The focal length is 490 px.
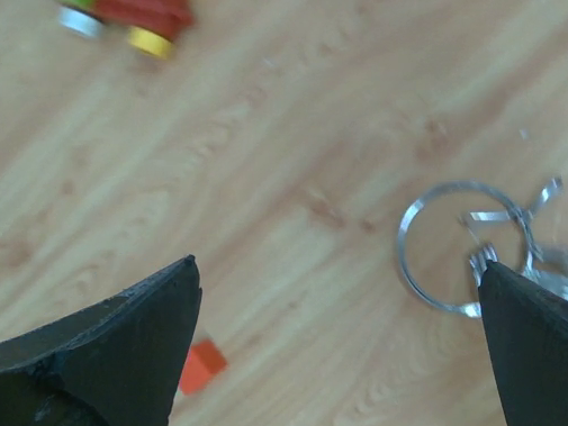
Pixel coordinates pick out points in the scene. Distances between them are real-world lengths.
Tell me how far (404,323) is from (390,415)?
61 mm

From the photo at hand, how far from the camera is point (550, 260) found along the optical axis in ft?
0.931

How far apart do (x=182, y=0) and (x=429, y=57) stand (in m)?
0.182

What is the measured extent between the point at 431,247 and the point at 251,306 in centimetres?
13.2

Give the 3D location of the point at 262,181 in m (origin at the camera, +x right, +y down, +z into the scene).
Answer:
(-0.014, -0.023, 0.352)

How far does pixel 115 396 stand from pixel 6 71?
0.420 meters

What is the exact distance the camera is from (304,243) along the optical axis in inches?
13.36

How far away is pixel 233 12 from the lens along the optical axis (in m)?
0.367

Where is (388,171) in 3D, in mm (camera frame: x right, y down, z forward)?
(71, -28, 322)

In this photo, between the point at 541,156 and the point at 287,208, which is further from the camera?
the point at 287,208

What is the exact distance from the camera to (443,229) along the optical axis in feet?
1.010

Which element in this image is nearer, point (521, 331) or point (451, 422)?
point (521, 331)

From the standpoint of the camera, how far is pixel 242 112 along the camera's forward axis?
36.0cm

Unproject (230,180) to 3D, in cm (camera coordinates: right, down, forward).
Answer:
(-3.8, -2.4, 36.0)

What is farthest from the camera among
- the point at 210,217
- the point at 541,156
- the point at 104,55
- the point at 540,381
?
the point at 104,55

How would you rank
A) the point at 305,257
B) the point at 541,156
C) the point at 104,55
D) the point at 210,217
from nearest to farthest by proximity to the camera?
the point at 541,156 < the point at 305,257 < the point at 210,217 < the point at 104,55

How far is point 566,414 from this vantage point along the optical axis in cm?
8.6

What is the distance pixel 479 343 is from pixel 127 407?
25.3cm

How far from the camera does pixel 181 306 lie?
0.135 metres

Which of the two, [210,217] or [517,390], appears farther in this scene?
[210,217]

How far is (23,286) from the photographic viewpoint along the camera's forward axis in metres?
0.416

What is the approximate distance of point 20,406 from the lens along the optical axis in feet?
0.229

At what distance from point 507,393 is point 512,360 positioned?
0.034ft
